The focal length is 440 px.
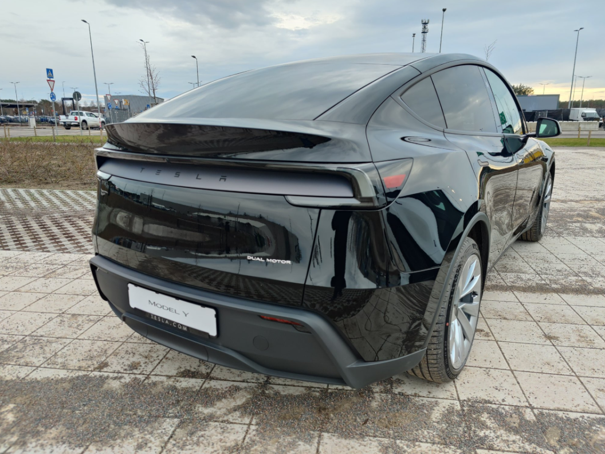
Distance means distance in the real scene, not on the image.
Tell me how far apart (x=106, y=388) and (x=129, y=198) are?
102cm

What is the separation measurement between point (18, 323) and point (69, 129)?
4030 cm

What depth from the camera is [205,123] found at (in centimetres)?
173

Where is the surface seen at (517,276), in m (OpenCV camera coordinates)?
(1.85, 0.43, 3.75)

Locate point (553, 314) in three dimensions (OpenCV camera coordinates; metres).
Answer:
(1.73, 0.60, 3.00)

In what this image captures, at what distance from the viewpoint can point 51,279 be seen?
3.70 meters

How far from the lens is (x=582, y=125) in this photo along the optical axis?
33.8 metres

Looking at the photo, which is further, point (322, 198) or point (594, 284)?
point (594, 284)

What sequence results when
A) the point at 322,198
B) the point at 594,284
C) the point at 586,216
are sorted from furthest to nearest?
the point at 586,216 → the point at 594,284 → the point at 322,198

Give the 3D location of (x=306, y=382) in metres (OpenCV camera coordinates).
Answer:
(0.02, 0.80, 2.25)

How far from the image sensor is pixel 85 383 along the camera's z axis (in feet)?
7.34

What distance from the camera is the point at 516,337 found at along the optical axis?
267cm

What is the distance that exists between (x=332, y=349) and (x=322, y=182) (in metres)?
0.60

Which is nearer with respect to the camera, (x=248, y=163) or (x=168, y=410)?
(x=248, y=163)

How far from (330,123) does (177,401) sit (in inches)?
58.2

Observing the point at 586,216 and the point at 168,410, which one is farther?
the point at 586,216

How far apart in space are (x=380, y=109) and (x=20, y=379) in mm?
2270

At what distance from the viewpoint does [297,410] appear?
6.59 ft

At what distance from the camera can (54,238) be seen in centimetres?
503

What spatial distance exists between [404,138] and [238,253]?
2.66ft

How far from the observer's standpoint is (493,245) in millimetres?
2606

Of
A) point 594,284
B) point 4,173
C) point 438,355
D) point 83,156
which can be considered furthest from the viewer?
point 83,156

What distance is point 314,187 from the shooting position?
4.91 ft
